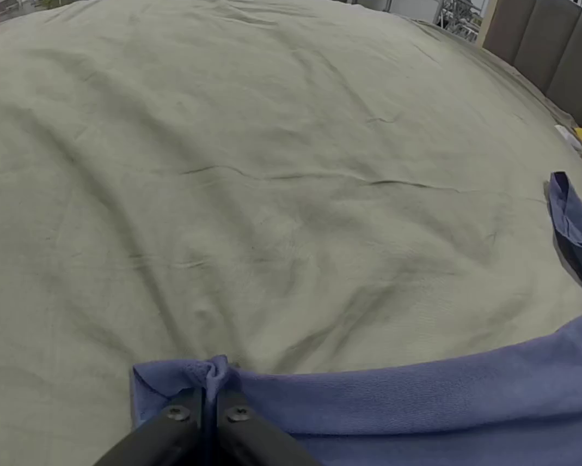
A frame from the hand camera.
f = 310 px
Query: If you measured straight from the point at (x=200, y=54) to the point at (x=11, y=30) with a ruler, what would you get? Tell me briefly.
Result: Estimated: 54.7 centimeters.
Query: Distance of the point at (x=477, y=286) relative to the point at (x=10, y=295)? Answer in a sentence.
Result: They're about 22.5 centimeters apart.
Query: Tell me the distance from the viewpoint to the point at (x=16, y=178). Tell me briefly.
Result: Roughly 12.4 centimeters.
